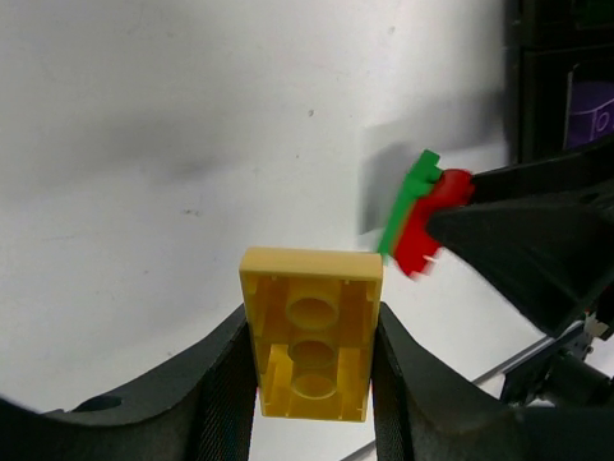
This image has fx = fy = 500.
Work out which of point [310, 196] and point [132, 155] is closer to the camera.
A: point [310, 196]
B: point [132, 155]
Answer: B
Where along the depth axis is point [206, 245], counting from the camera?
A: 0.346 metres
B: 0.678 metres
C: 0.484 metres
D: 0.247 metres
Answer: D
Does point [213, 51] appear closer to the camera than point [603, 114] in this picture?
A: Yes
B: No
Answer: A
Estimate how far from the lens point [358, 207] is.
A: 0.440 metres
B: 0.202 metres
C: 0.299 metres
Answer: C
